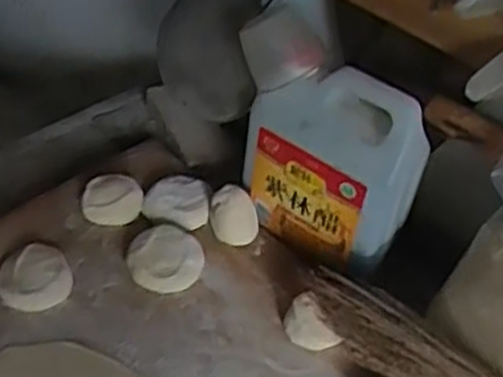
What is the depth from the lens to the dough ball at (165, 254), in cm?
75.3
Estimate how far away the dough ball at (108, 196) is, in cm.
81.5
